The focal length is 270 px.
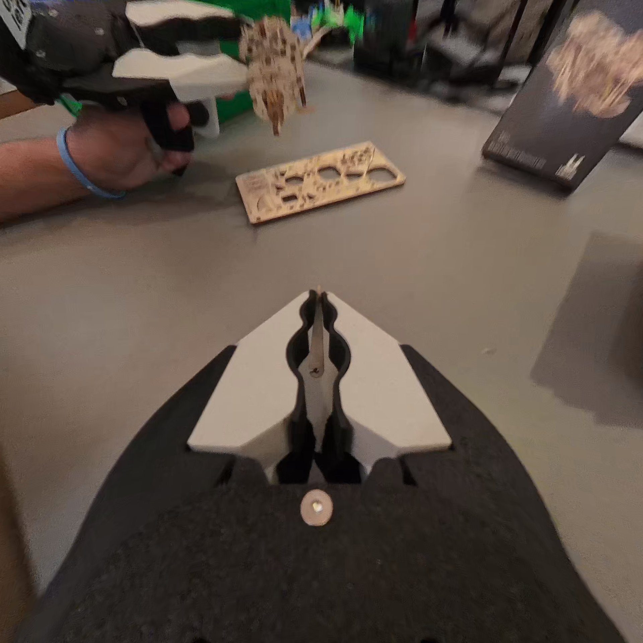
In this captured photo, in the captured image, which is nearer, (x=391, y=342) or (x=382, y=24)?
(x=391, y=342)

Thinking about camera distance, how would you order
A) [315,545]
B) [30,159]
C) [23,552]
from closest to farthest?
[315,545] < [23,552] < [30,159]

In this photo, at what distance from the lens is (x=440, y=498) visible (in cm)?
5.1

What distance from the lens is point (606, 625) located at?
1.58 inches

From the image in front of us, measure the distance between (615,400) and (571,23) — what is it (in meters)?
0.309

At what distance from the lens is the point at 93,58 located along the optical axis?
0.188 meters

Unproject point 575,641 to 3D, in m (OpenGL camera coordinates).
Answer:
(0.034, -0.043, -0.036)

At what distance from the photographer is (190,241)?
0.259 meters

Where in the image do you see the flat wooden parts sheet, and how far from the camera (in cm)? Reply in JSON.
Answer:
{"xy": [320, 181], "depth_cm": 28.9}

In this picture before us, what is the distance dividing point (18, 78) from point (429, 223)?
33.7cm

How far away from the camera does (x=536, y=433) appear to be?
0.152 m

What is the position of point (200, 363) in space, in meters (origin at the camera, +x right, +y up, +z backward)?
(-0.086, -0.030, -0.191)

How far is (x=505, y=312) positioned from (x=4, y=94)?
79.2 cm

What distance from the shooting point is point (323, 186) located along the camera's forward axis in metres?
0.283

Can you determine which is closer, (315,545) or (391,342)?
(315,545)

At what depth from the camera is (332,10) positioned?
50.6 centimetres

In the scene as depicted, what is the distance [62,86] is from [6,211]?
0.579ft

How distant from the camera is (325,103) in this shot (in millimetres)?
400
